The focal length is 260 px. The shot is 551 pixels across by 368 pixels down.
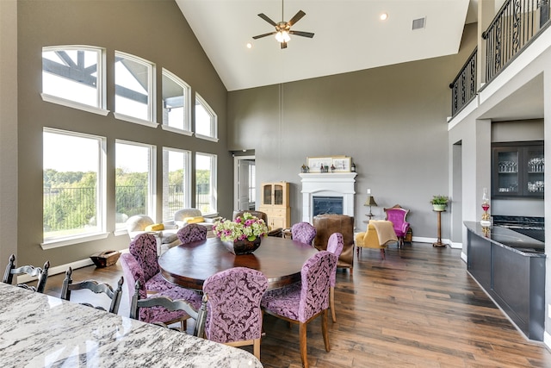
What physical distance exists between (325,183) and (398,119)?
244 cm

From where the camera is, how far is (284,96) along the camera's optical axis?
26.0 ft

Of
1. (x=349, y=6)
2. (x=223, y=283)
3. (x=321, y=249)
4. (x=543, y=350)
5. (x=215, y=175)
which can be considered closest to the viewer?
(x=223, y=283)

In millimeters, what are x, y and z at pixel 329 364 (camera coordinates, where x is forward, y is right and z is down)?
(2125, 433, 1455)

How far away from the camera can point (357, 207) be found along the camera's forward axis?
7.00m

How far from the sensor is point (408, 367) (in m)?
2.08

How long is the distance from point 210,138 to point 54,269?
486 centimetres

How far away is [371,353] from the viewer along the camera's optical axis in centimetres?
226

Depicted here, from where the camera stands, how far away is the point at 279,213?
7633 millimetres

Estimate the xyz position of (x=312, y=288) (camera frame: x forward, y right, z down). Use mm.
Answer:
(2109, 292, 832)

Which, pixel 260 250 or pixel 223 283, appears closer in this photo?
pixel 223 283

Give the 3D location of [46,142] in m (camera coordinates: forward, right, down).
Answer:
(4.25, -3.69, -0.66)

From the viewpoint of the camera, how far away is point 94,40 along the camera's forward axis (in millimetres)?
4805

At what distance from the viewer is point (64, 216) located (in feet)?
14.8

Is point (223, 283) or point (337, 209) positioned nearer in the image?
point (223, 283)

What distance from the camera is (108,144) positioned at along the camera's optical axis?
5.09m

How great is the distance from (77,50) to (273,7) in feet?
13.2

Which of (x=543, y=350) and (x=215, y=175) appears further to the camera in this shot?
(x=215, y=175)

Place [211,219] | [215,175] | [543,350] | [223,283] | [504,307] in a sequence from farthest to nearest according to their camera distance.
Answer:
[215,175] → [211,219] → [504,307] → [543,350] → [223,283]

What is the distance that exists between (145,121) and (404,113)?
616 centimetres

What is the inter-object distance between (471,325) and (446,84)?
5610mm

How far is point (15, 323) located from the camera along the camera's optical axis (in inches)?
42.8

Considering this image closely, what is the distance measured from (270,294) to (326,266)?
22.9 inches
